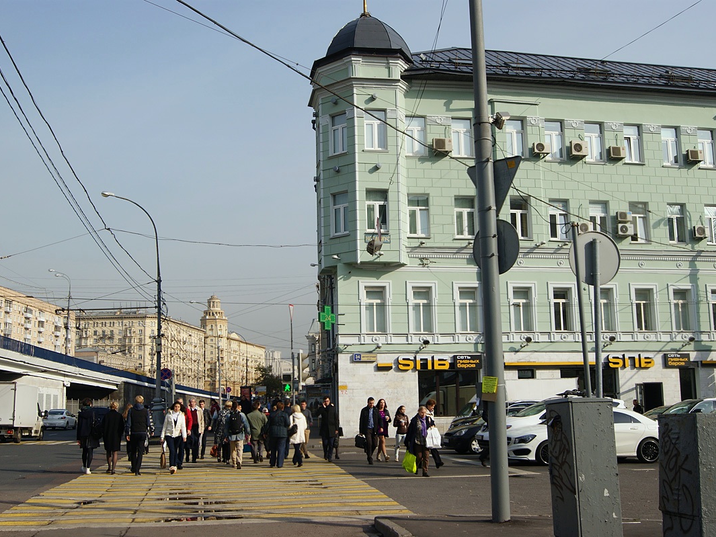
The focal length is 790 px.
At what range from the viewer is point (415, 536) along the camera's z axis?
853cm

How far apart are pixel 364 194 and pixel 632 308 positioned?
14.0 meters

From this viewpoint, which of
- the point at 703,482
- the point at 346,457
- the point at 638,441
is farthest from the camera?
the point at 346,457

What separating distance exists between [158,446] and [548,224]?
2030 cm

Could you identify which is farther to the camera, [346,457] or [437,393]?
[437,393]

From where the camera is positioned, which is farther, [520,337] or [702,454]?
[520,337]

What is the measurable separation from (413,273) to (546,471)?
17972 millimetres

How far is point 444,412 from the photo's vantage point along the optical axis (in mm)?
36188

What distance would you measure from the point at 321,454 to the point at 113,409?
31.6ft

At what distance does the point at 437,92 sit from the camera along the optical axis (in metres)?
36.9

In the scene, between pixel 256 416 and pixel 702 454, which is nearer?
pixel 702 454

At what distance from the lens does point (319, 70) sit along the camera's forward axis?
3638cm

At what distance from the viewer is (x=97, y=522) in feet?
35.8

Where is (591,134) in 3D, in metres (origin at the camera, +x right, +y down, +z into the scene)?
(11.37, -6.52, 38.55)

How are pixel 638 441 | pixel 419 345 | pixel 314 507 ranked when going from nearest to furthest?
pixel 314 507 → pixel 638 441 → pixel 419 345

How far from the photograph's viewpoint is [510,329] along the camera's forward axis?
36.5 m

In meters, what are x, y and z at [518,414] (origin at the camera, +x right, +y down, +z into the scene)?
(4.52, 4.10, 22.20)

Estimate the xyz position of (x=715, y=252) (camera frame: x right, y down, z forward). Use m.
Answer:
(17.59, -0.79, 38.99)

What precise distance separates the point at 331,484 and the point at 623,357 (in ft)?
81.1

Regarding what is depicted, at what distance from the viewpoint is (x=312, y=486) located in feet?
51.4

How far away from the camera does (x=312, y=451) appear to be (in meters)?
28.4

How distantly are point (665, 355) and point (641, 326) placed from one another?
1.76m

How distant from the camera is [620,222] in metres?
37.7
